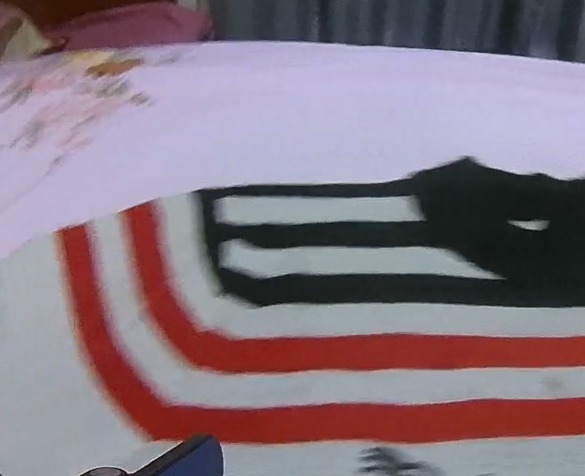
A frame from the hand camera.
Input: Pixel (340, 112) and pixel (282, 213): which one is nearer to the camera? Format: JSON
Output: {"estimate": "pixel (282, 213)"}
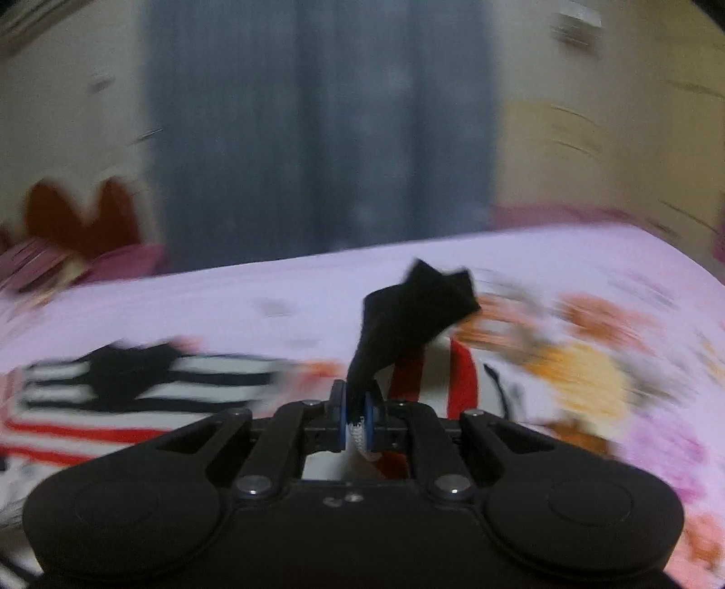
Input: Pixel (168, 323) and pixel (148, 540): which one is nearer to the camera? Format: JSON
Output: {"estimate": "pixel (148, 540)"}
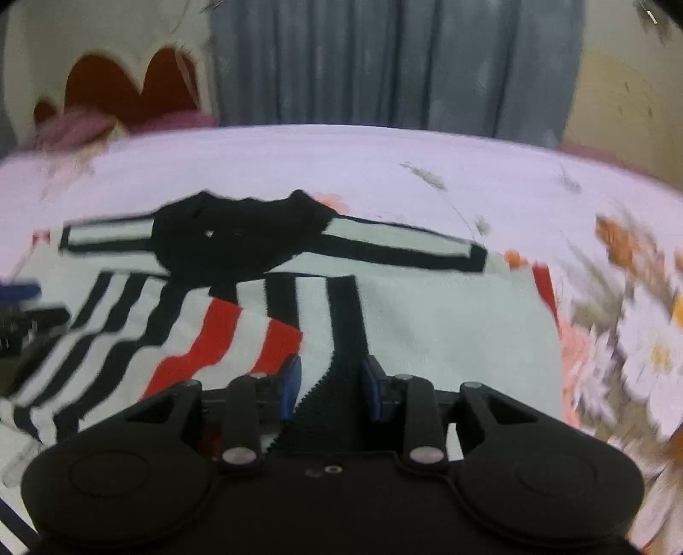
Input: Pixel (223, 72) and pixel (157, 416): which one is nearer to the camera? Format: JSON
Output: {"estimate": "pixel (157, 416)"}
